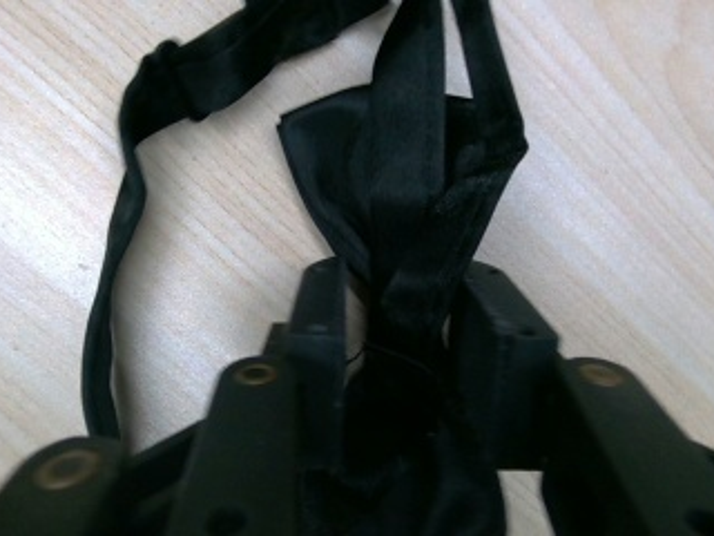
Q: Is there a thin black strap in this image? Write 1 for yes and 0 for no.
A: 1
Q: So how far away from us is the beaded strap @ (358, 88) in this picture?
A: I don't see a beaded strap.
